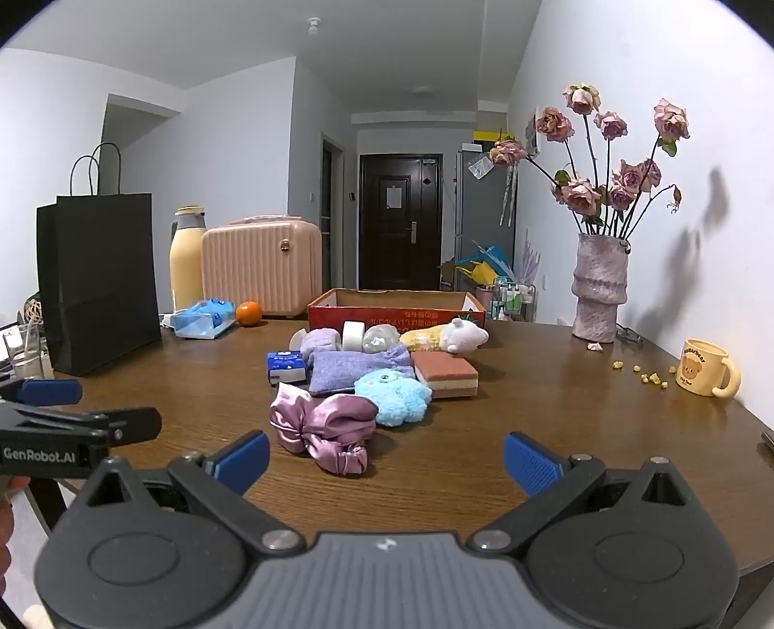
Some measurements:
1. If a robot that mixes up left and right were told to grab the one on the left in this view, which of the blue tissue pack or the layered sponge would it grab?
the layered sponge
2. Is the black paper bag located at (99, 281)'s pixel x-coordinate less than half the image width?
yes
